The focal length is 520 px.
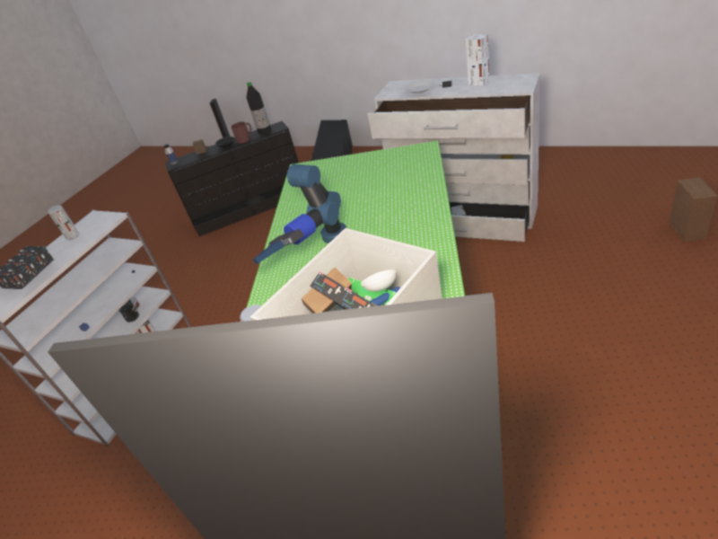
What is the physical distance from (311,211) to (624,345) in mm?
1338

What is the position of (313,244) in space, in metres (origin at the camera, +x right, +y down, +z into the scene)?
(-0.163, -0.089, 1.874)

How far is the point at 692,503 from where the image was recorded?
1551mm

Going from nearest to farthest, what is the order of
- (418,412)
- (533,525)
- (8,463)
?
(418,412) → (533,525) → (8,463)

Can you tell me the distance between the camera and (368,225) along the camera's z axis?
189.9 cm

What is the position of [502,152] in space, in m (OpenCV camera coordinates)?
(0.683, -0.559, 2.485)

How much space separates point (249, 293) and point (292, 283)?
1.444 m

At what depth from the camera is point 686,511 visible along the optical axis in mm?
1537

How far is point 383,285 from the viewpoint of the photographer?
1399 millimetres

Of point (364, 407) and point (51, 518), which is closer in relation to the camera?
point (364, 407)

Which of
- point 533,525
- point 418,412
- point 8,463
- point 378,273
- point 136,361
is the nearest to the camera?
point 136,361

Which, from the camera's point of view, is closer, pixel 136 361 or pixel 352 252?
pixel 136 361

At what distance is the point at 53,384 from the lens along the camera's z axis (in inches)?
74.86

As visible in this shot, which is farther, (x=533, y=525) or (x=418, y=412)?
(x=533, y=525)

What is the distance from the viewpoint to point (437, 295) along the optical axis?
1422 mm

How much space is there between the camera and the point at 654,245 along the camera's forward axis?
243.3 cm

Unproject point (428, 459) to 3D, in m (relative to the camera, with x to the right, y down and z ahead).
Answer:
(0.133, 0.362, 0.993)

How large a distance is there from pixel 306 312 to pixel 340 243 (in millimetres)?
220

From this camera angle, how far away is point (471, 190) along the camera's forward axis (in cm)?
268.6

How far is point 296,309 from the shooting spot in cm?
141.7

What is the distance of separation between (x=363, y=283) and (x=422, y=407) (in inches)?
24.04

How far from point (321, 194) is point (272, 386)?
2.942 ft

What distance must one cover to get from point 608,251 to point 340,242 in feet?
5.142
